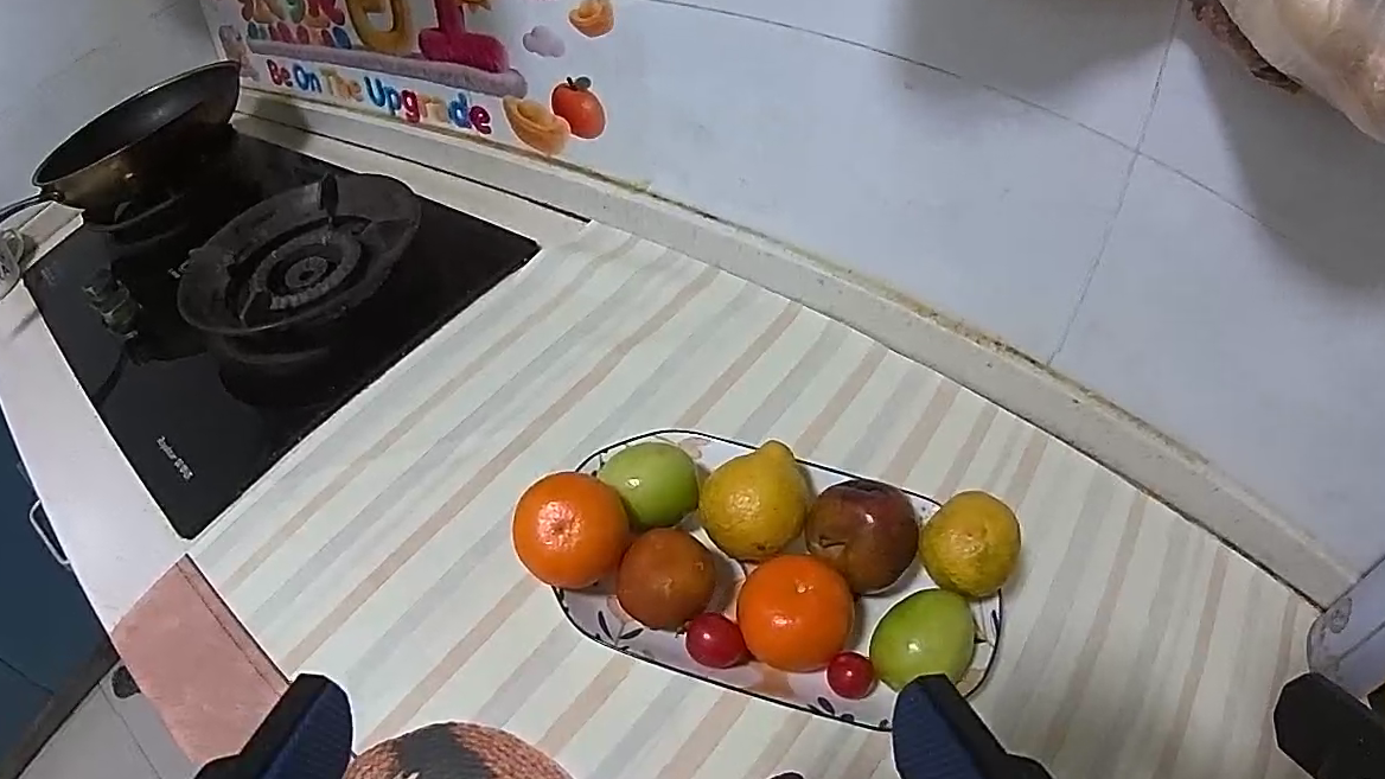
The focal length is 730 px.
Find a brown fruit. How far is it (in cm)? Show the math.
Location: (669, 576)
Endpoints: (641, 623), (691, 535)
Size in pixels = √((691 - 641)² + (623 - 535)²) = 101 px
Actual size ≈ 5.4 cm
Distance from the camera = focal length × actual size / size in pixels = 730 × 5.4 / 101 = 39.0 cm
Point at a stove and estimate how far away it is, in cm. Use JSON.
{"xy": [221, 313], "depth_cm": 59.3}
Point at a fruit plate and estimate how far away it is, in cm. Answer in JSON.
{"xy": [597, 613], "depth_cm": 41.2}
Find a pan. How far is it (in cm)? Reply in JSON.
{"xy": [141, 142], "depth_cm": 62.3}
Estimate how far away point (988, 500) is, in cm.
36.2
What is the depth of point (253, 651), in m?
0.425
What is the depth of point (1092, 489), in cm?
45.3
